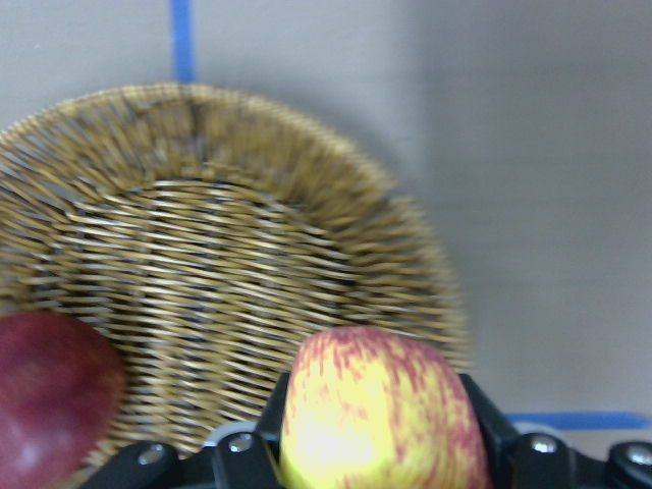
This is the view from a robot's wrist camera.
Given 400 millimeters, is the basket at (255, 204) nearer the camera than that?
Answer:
yes
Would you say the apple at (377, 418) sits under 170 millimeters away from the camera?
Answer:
yes
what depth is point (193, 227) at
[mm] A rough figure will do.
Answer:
228 millimeters
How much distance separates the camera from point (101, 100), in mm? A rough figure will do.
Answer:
187 millimeters
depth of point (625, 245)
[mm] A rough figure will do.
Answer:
227 millimeters
